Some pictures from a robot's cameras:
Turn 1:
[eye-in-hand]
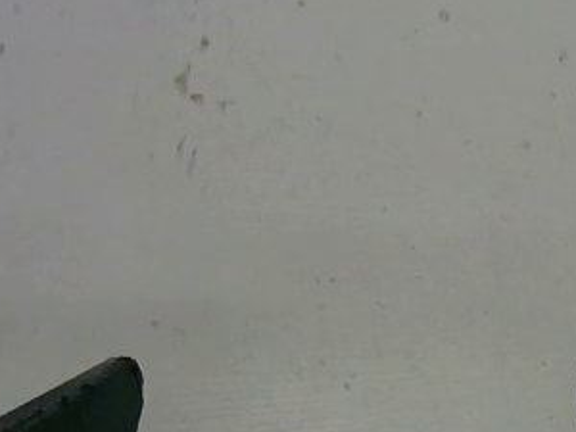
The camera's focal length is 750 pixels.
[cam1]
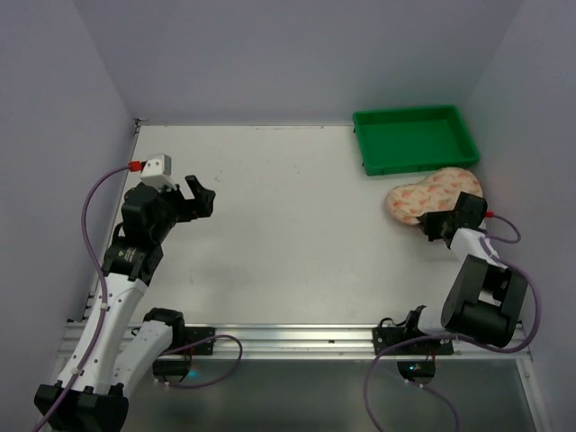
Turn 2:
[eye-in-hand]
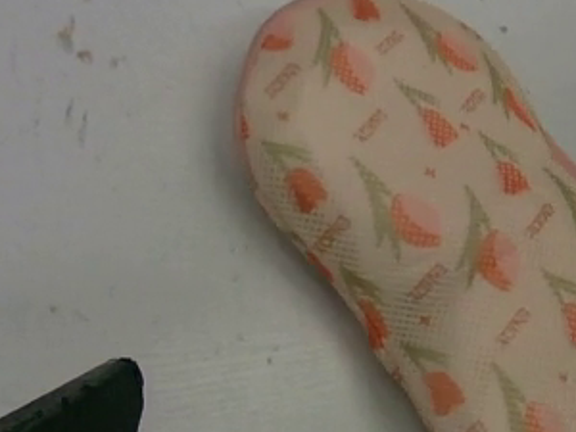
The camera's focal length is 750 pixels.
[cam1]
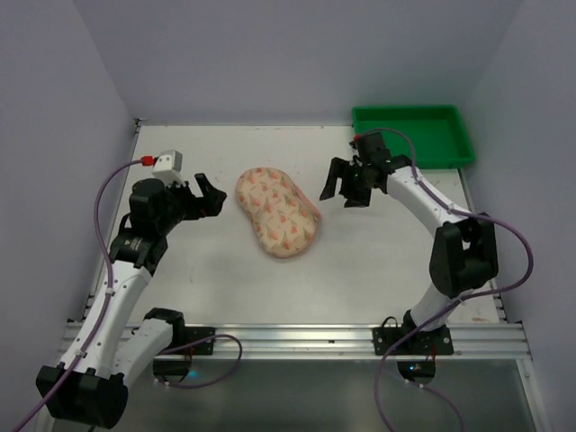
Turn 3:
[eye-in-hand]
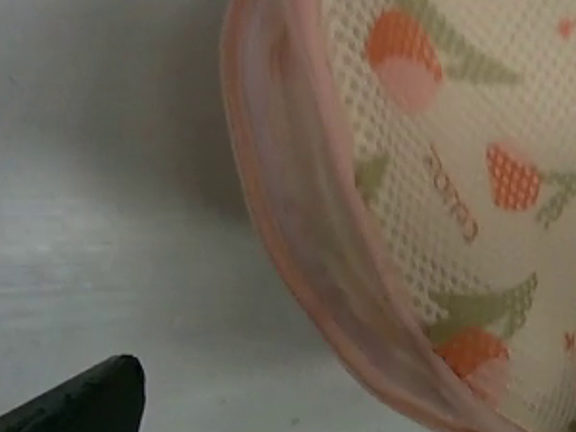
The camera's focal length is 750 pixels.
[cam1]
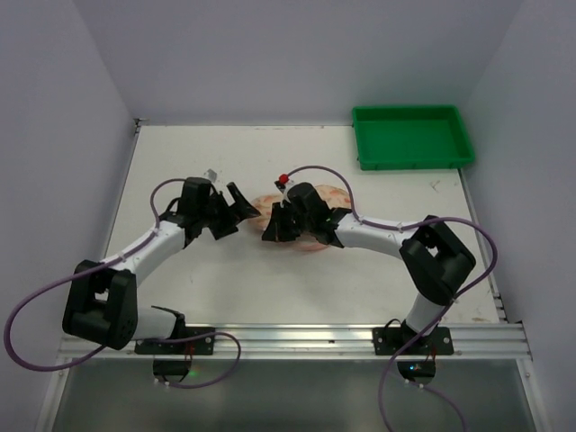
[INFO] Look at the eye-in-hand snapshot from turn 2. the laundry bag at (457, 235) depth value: 35 cm
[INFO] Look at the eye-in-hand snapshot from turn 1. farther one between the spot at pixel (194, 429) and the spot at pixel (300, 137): the spot at pixel (300, 137)
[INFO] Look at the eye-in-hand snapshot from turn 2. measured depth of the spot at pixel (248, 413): 36 cm
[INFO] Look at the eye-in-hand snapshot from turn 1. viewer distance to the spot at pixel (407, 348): 40 cm
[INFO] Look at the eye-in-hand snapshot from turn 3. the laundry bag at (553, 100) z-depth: 17 cm
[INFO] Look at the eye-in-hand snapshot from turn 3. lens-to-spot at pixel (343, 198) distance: 15 cm
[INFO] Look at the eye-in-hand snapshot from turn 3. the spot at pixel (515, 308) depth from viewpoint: 17 cm
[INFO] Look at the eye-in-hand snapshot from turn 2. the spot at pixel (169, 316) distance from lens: 37 cm
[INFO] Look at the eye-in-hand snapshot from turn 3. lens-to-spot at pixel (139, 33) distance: 19 cm
